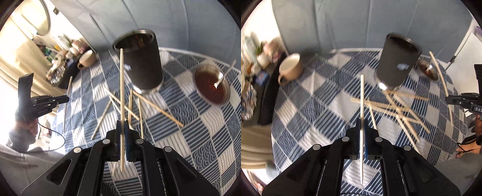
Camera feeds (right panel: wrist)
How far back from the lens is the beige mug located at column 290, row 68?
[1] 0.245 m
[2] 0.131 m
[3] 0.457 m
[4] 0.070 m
[1]
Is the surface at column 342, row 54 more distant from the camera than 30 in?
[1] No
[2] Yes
[1]
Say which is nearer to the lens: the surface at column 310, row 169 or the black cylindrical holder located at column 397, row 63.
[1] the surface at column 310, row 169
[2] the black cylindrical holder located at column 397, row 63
[1]
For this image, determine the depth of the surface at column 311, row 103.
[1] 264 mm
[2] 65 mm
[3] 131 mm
[1]
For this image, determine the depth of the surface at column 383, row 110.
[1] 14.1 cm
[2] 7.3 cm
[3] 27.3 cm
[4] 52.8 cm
[3]
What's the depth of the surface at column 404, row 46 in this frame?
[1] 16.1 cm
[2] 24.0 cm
[2]
